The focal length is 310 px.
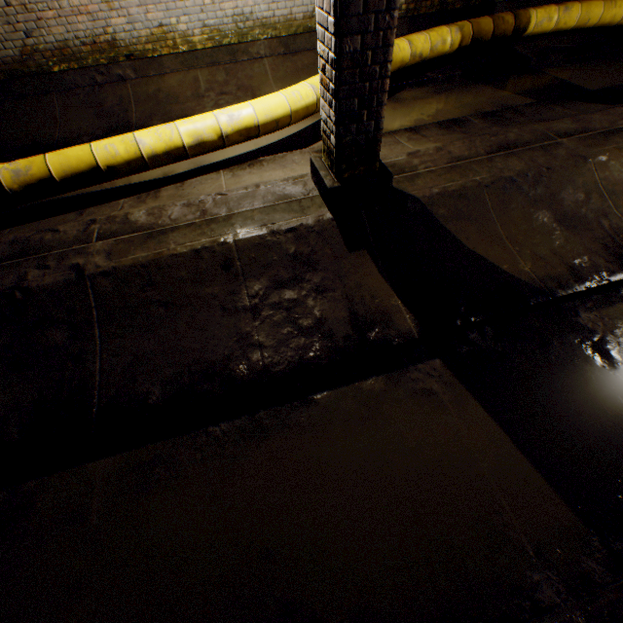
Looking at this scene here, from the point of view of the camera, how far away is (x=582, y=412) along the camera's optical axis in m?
2.21

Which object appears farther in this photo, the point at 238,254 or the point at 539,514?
the point at 238,254

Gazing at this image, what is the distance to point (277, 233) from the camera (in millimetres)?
2855

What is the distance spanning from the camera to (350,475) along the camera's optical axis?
2059 millimetres

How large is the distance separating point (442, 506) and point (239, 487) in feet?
4.23

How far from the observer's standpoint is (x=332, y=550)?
183cm

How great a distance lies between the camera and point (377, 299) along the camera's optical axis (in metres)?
2.72

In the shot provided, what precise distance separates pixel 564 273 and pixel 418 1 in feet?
21.4

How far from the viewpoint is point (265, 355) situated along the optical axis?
2477mm

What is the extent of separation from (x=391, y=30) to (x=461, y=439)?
2822mm

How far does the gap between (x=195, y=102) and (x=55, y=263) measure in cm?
434

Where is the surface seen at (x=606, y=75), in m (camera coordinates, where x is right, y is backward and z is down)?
(5.35, -5.64, -4.27)

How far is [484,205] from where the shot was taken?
3.07 m

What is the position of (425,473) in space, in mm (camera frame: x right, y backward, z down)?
(748, -2037, 1060)

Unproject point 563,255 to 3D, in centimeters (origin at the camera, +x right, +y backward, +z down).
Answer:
(235, -290, -52)

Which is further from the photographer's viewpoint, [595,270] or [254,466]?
[595,270]

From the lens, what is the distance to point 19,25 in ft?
16.0

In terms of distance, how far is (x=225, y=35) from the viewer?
5641 mm

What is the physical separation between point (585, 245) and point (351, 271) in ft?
7.37

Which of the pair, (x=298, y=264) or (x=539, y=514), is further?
(x=298, y=264)

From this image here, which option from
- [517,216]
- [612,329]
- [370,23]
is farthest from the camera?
[517,216]

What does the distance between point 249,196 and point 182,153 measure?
4.57 feet

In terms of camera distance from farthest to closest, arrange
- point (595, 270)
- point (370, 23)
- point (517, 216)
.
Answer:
point (517, 216) → point (595, 270) → point (370, 23)
